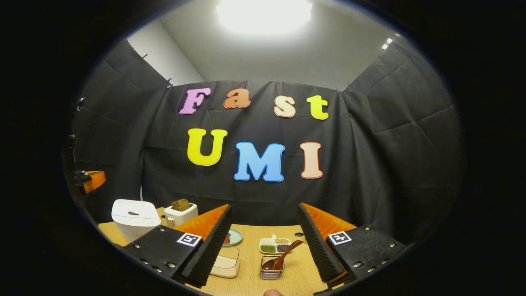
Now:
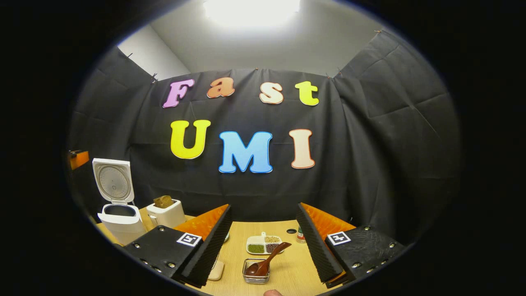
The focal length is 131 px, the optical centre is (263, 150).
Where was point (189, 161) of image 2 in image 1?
[205, 167]
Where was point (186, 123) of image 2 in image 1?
[204, 131]
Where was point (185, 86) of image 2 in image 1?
[201, 94]
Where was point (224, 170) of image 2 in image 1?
[239, 178]
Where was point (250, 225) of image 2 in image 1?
[261, 228]
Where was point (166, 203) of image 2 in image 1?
[183, 206]
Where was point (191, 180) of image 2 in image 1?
[206, 186]
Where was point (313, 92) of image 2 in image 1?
[323, 106]
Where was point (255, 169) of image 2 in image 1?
[268, 178]
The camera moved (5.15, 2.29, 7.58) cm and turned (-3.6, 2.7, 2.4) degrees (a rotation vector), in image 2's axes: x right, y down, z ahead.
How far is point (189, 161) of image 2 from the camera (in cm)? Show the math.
Same point in image 1: (205, 167)
Lens distortion: too large to triangulate
Estimated depth ≈ 82.3 cm
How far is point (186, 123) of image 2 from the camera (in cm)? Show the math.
Same point in image 1: (204, 131)
Lens distortion: too large to triangulate
Estimated depth ≈ 84.1 cm
